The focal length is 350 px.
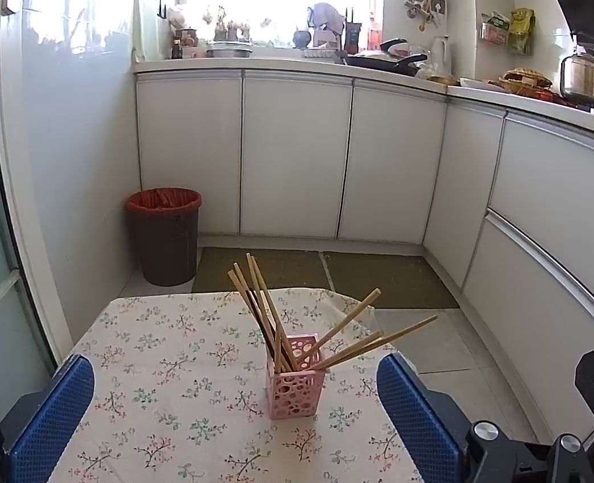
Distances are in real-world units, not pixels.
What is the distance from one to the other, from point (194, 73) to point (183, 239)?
60.6cm

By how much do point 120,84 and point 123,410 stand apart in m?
1.010

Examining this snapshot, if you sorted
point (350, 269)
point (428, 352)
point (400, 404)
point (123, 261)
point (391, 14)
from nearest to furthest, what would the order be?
point (400, 404)
point (428, 352)
point (123, 261)
point (350, 269)
point (391, 14)

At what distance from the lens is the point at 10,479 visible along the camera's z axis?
4.6cm

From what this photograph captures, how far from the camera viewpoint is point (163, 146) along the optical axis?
123.0 cm

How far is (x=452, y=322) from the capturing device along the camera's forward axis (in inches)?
45.64

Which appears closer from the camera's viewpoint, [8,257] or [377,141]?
[8,257]

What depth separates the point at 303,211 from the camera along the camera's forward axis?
141.1 cm

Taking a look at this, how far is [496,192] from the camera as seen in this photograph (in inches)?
38.92

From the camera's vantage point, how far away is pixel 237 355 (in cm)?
57.2

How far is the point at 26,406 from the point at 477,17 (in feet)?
6.382

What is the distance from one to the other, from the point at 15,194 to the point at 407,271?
139.8cm

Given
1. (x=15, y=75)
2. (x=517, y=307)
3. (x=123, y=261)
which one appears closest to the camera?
(x=15, y=75)

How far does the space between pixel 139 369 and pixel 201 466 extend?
8.27 inches

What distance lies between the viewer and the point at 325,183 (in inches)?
53.74

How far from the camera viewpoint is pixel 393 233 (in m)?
1.493

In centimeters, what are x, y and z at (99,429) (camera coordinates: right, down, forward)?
(-26.9, 26.7, 38.1)

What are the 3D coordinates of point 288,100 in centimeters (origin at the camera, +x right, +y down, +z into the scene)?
(-1.7, -51.3, 120.8)

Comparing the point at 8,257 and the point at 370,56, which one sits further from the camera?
the point at 370,56

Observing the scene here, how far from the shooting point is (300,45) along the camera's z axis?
163.5cm

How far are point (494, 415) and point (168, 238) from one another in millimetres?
1148

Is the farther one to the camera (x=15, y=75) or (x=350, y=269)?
(x=350, y=269)

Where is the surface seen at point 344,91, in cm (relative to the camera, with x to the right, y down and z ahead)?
(19.0, -55.4, 120.9)
